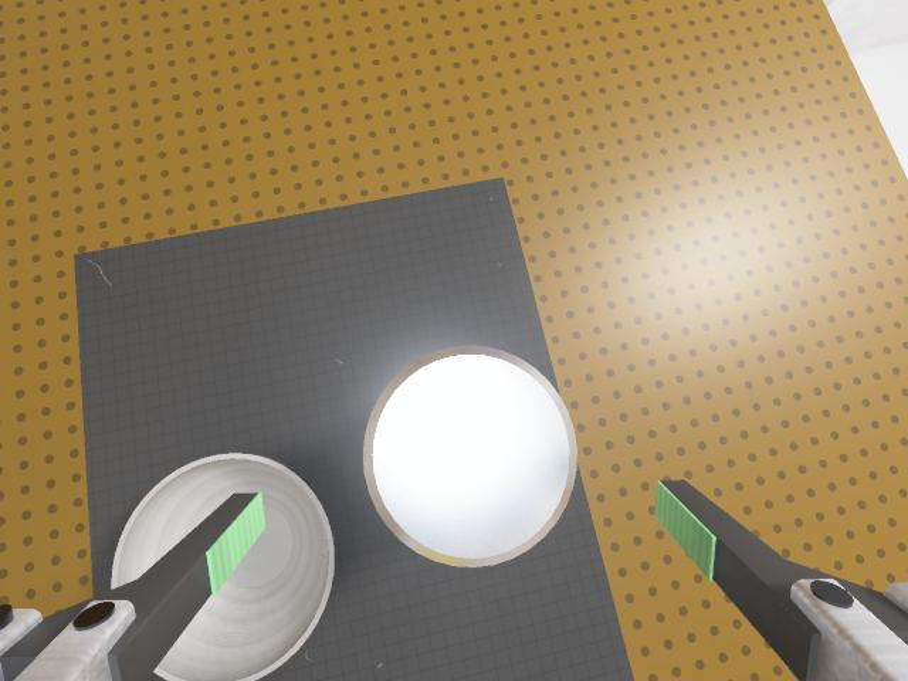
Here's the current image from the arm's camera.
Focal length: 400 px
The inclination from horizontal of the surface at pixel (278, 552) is 0°.
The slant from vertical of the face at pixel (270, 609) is 56°.
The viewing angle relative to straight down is 10°.
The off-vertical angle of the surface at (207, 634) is 47°.
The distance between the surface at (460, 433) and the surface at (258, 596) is 17 cm.
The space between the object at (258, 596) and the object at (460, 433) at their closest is 4 cm.
